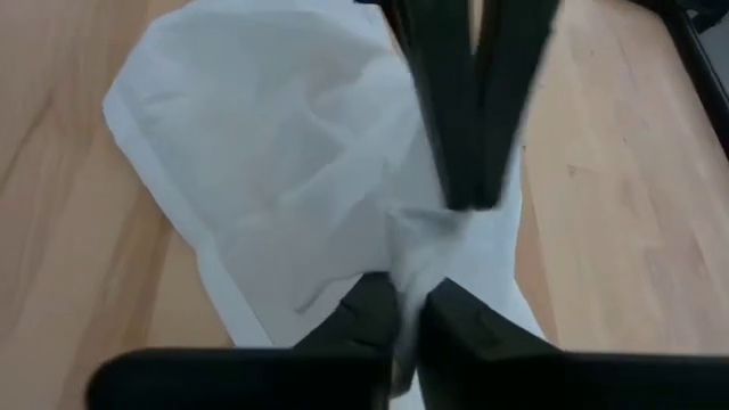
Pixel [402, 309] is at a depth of 84 millimetres.
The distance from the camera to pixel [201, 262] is 179 millimetres.
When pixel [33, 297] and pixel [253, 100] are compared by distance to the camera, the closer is pixel [33, 297].
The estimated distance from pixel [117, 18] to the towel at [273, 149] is 123 millimetres.
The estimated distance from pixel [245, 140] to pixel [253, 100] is 27 millimetres.
